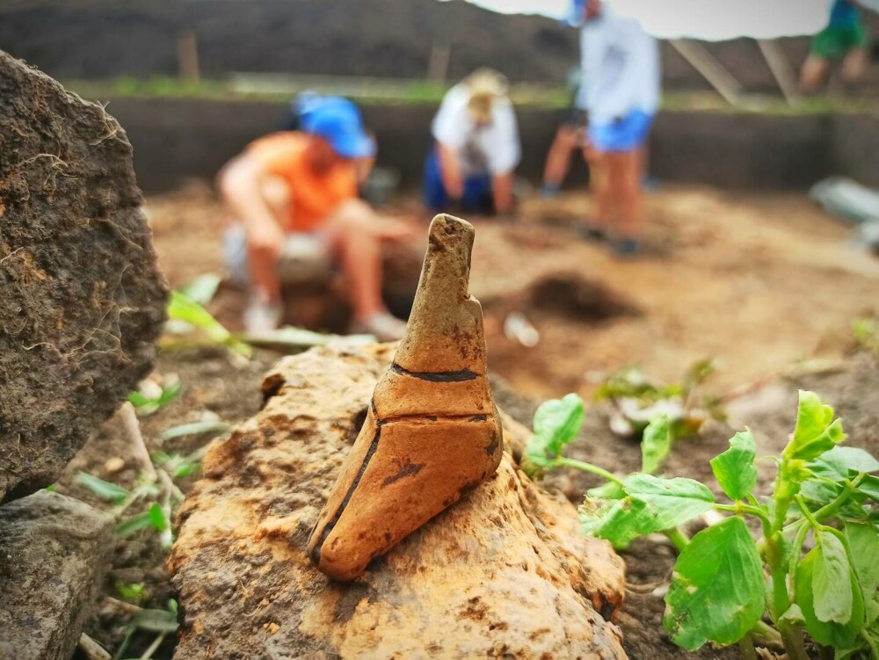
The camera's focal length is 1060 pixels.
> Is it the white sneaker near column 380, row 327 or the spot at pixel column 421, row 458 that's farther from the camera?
the white sneaker near column 380, row 327
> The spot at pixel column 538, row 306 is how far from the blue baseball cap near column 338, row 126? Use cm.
127.8 centimeters
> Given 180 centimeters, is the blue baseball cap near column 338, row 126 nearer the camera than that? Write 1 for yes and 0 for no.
0
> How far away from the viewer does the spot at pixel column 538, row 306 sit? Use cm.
490.9 centimeters
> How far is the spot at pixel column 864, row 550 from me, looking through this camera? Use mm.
2235 millimeters
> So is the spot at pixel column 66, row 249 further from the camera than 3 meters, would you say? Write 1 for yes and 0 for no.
0
